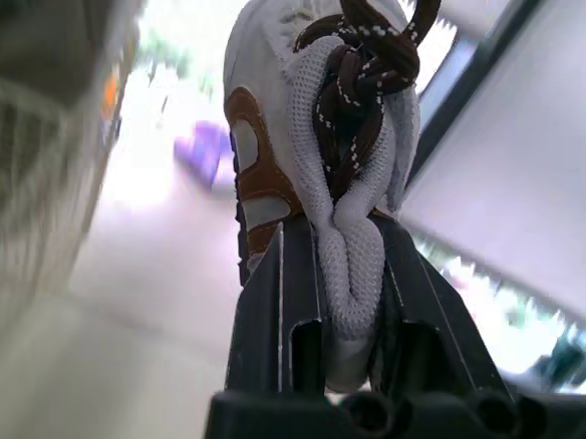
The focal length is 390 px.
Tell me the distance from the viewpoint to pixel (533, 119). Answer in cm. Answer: 80.3 cm
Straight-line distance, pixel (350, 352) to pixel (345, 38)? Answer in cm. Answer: 5.9 cm
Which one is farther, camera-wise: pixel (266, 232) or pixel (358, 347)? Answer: Pixel (266, 232)
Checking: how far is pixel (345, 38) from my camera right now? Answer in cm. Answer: 7.7 cm
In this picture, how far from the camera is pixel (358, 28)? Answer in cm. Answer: 6.9 cm
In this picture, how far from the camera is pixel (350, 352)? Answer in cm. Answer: 6.6 cm
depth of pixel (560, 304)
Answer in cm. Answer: 92.7 cm
